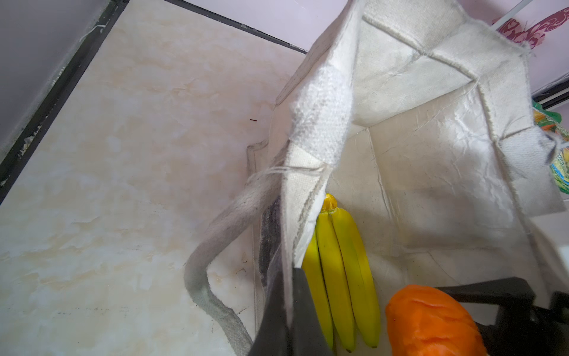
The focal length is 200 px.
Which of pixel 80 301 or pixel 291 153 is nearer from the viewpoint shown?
pixel 291 153

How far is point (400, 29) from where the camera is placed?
0.411 ft

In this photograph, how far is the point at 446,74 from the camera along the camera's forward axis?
0.162 m

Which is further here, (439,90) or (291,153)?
(439,90)

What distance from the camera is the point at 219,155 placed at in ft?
1.114

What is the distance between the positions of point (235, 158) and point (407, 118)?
0.860 feet

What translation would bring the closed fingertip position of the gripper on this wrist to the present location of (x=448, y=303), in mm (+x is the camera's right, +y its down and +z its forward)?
(118, 40, 49)

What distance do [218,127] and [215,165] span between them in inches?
2.80

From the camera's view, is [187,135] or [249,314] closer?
[249,314]

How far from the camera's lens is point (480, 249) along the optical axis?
0.206 m

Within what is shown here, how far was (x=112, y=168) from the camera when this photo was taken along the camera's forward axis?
0.919 ft

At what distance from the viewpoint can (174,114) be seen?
340 millimetres

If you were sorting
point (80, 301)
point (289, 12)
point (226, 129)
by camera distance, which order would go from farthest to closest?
point (289, 12)
point (226, 129)
point (80, 301)

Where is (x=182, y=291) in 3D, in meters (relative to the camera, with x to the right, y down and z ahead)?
(-0.135, 0.148, 0.256)

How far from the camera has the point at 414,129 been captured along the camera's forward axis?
0.746 ft

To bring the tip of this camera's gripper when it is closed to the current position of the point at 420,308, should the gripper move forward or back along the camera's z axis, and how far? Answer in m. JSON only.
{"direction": "forward", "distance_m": 0.050}

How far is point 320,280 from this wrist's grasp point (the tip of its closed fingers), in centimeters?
21.2

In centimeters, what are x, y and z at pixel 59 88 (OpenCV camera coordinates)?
(-36.2, -12.0, 31.3)

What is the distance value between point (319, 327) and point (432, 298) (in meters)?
0.136

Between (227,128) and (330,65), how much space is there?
31.0 centimetres

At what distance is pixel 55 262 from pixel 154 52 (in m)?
0.341

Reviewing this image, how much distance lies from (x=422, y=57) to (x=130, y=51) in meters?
0.455

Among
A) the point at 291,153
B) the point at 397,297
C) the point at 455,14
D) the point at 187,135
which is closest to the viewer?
the point at 291,153

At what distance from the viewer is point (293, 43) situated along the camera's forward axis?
52.8 centimetres

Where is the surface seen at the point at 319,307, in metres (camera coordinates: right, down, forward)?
(0.044, 0.174, 0.266)

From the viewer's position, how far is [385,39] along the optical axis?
132 mm

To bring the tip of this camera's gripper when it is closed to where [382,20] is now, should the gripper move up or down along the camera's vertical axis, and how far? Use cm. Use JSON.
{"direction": "up", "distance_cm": 13.6}
